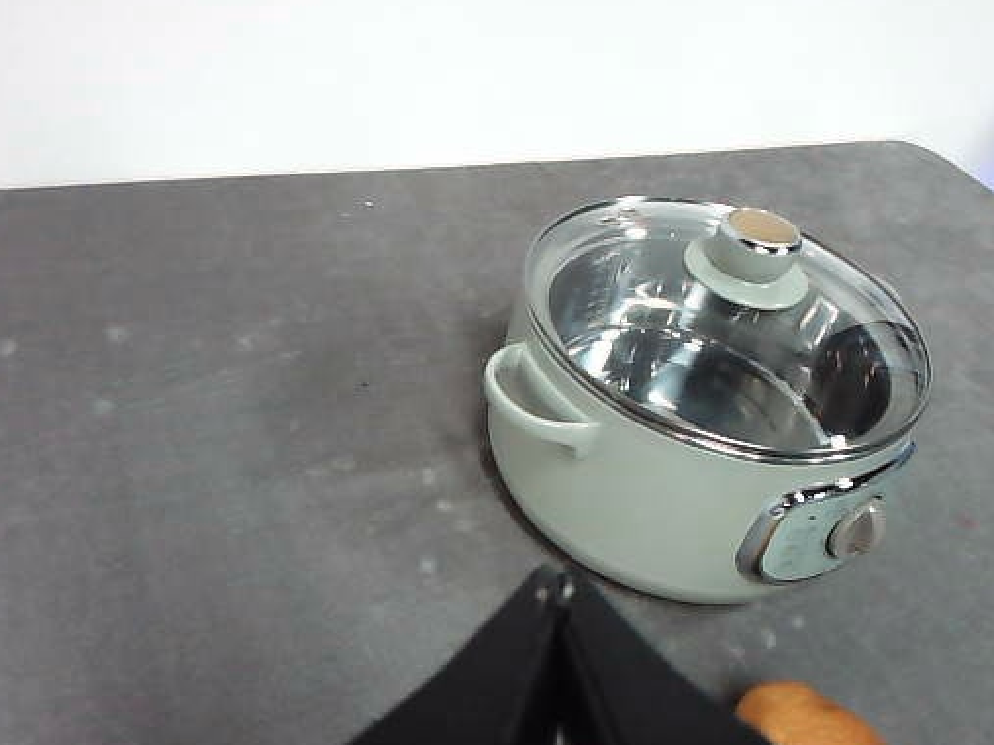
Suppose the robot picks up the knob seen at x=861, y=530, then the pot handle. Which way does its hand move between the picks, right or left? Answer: left
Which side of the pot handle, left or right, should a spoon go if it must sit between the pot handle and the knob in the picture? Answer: right
